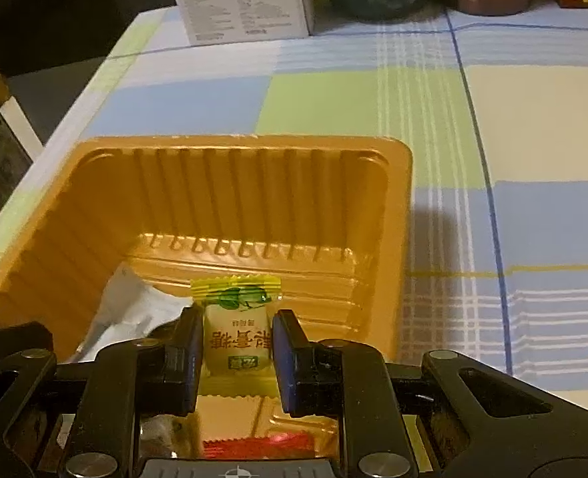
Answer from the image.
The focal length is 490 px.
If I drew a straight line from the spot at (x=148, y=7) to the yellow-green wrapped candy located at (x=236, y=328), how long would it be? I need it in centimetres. 77.6 cm.
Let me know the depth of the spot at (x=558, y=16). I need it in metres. 0.435 m.
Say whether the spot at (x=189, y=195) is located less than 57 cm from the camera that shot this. Yes.
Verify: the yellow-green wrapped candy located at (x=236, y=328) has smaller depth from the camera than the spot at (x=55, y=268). Yes.
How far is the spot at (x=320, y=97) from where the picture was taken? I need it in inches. 16.3 in.
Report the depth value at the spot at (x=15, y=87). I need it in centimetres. 82.2 cm.
